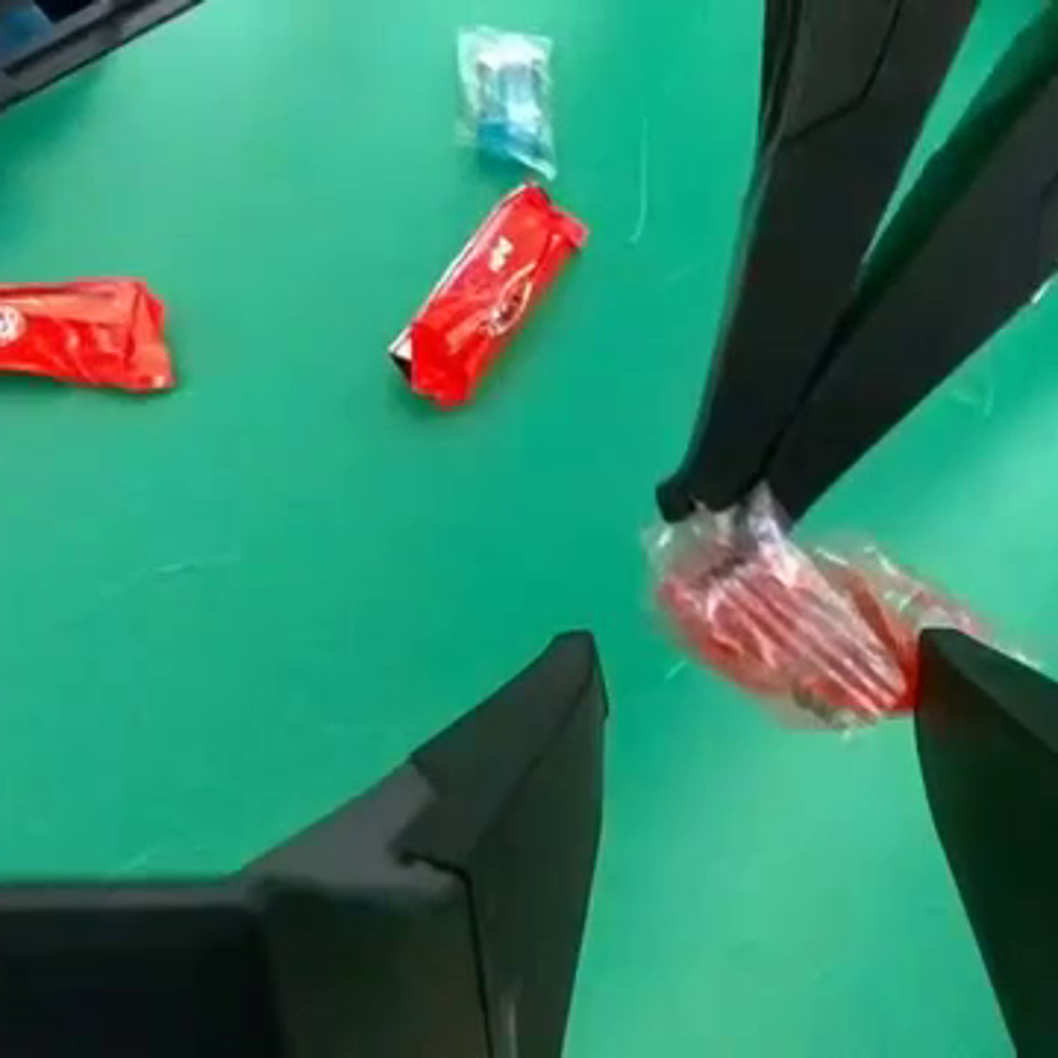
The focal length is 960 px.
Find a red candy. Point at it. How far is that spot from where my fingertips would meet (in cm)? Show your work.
Where the fingertips would meet: pixel (753, 691), depth ≈ 10.9 cm
Red candy: pixel (72, 333), depth ≈ 28.1 cm
Forward = object depth - fingertip depth = 28.1 - 10.9 = 17.2 cm
Right of the fingertips ≈ -18.5 cm
Down from the fingertips ≈ -7.6 cm
Total distance = √(forward² + right² + down²) = √(17.2² + (-18.5)² + (-7.6)²) = 26.4 cm
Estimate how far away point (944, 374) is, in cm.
8.8
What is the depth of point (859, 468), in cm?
33.4
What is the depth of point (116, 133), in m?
0.327
